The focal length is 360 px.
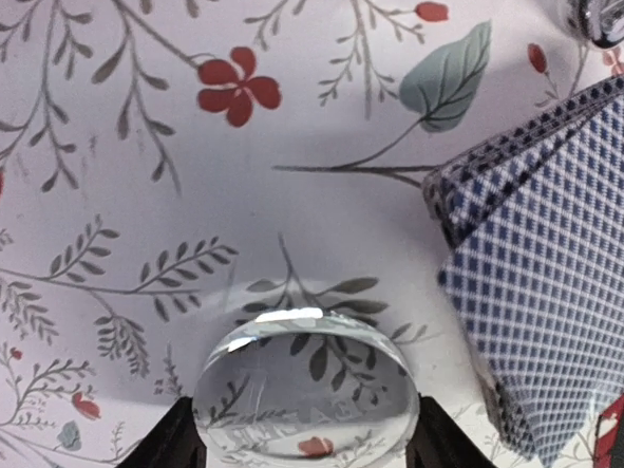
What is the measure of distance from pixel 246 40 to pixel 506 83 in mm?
63

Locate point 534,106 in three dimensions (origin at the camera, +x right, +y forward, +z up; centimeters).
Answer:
(5.7, 7.7, 3.3)

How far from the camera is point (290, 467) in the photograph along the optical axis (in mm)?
100

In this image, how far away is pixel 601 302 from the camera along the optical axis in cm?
6.2

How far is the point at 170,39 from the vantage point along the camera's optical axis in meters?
0.071

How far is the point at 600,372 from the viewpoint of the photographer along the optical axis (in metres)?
0.068

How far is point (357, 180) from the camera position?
0.268 ft

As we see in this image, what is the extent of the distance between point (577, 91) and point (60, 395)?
0.192 metres

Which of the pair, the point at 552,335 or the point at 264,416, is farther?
the point at 264,416

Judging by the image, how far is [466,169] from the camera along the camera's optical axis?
5.9cm

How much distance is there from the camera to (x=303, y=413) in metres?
0.095

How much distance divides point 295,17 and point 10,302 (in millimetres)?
121

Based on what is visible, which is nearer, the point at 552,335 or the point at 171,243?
the point at 552,335

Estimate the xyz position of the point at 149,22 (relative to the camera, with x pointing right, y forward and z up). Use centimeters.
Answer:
(-3.8, 6.9, 5.0)

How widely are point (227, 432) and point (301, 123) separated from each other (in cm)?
8.8

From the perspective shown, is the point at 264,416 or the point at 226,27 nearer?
the point at 226,27

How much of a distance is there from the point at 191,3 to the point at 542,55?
3.48 inches

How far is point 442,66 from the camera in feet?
0.244

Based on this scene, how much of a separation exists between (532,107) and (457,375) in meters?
0.080

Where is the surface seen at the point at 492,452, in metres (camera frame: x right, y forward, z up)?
(0.071, 0.111, -0.085)

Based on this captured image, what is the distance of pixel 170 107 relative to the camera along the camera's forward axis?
76 millimetres
